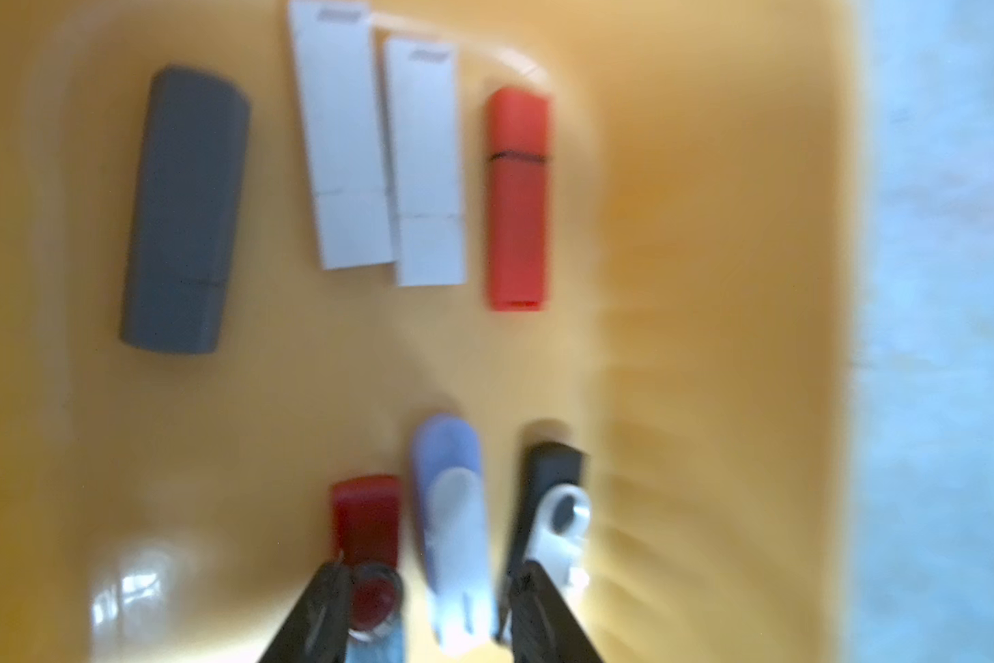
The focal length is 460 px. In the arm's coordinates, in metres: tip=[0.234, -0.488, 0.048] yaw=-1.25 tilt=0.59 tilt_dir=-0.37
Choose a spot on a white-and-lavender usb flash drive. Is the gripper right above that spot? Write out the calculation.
White-and-lavender usb flash drive: at (451, 516)
Spot straight below the gripper: (406, 535)
Error right in the picture ≈ 0.009 m
Error up in the picture ≈ 0.005 m
Picture right, in the arm's axes = (cos(yaw), sin(yaw)) = (cos(-1.25), sin(-1.25)) = (0.315, -0.949)
Picture up, in the arm's axes = (-sin(yaw), cos(yaw)) = (0.949, 0.315)
Move = error right × picture right + error up × picture up = 0.009 × (0.315, -0.949) + 0.005 × (0.949, 0.315) = (0.008, -0.007) m
Goal = tip + move = (0.234, -0.488) + (0.008, -0.007) = (0.242, -0.495) m
Distance to move = √(0.008² + (-0.007)²) = 0.011 m
Lined up (within 0.02 m)? 0.011 < 0.02, so yes
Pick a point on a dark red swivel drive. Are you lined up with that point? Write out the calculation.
Dark red swivel drive: at (367, 522)
Spot straight below the gripper: (406, 535)
Error right in the picture ≈ -0.010 m
Error up in the picture ≈ 0.004 m
Picture right, in the arm's axes = (cos(yaw), sin(yaw)) = (cos(-1.25), sin(-1.25)) = (0.315, -0.949)
Picture up, in the arm's axes = (-sin(yaw), cos(yaw)) = (0.949, 0.315)
Move = error right × picture right + error up × picture up = -0.010 × (0.315, -0.949) + 0.004 × (0.949, 0.315) = (0.001, 0.011) m
Goal = tip + move = (0.234, -0.488) + (0.001, 0.011) = (0.235, -0.477) m
Distance to move = √(0.001² + 0.011²) = 0.011 m
Lined up (within 0.02 m)? 0.011 < 0.02, so yes
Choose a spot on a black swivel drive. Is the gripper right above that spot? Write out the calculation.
Black swivel drive: at (548, 487)
Spot straight below the gripper: (406, 535)
Error right in the picture ≈ 0.040 m
Error up in the picture ≈ 0.007 m
Picture right, in the arm's axes = (cos(yaw), sin(yaw)) = (cos(-1.25), sin(-1.25)) = (0.315, -0.949)
Picture up, in the arm's axes = (-sin(yaw), cos(yaw)) = (0.949, 0.315)
Move = error right × picture right + error up × picture up = 0.040 × (0.315, -0.949) + 0.007 × (0.949, 0.315) = (0.019, -0.036) m
Goal = tip + move = (0.234, -0.488) + (0.019, -0.036) = (0.253, -0.524) m
Distance to move = √(0.019² + (-0.036)²) = 0.041 m
Lined up (within 0.02 m)? 0.041 ≥ 0.02, so no
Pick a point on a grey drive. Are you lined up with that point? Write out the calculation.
Grey drive: at (186, 210)
Spot straight below the gripper: (406, 535)
Error right in the picture ≈ -0.047 m
Error up in the picture ≈ 0.071 m
Picture right, in the arm's axes = (cos(yaw), sin(yaw)) = (cos(-1.25), sin(-1.25)) = (0.315, -0.949)
Picture up, in the arm's axes = (-sin(yaw), cos(yaw)) = (0.949, 0.315)
Move = error right × picture right + error up × picture up = -0.047 × (0.315, -0.949) + 0.071 × (0.949, 0.315) = (0.053, 0.067) m
Goal = tip + move = (0.234, -0.488) + (0.053, 0.067) = (0.287, -0.421) m
Distance to move = √(0.053² + 0.067²) = 0.085 m
Lined up (within 0.02 m)? 0.085 ≥ 0.02, so no
